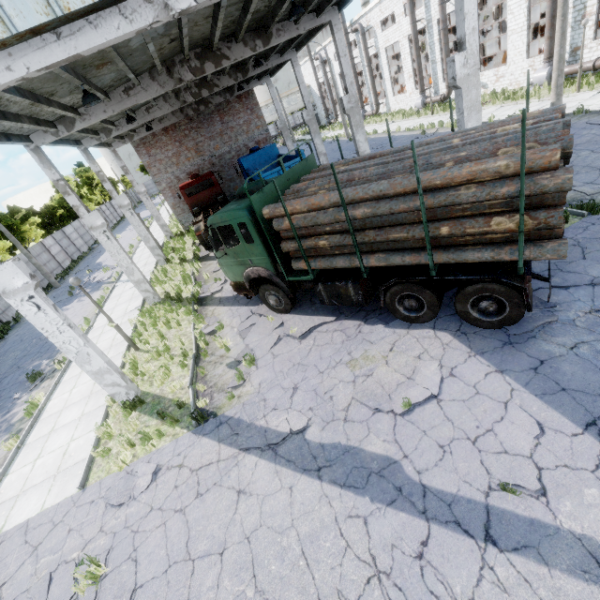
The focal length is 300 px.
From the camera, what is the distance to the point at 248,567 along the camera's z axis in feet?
15.2

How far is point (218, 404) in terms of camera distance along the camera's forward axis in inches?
305

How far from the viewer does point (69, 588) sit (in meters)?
5.35

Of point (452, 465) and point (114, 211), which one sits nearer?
point (452, 465)

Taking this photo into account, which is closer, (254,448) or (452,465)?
(452,465)

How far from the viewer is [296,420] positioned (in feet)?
21.1

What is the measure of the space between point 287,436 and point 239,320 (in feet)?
17.8

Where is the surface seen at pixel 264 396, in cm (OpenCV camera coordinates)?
(-87, 237, 740)

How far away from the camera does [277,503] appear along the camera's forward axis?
17.2 ft

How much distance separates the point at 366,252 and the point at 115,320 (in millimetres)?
14086

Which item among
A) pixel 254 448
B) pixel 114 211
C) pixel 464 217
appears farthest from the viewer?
pixel 114 211

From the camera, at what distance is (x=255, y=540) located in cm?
491

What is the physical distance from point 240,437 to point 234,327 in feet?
15.0

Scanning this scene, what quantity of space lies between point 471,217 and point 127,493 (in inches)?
351

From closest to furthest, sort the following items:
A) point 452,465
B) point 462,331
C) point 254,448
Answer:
point 452,465 < point 254,448 < point 462,331

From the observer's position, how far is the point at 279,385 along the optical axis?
295 inches

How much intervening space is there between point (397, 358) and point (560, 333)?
3115 millimetres

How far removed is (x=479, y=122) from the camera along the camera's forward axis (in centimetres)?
885

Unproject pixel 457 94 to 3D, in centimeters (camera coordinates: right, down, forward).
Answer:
(446, -581, 848)

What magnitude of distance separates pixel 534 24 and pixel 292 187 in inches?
1975

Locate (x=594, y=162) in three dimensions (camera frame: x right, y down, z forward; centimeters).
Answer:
(1040, -485, 1059)

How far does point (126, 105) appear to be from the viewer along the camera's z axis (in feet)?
38.2

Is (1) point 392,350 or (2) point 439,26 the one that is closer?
(1) point 392,350
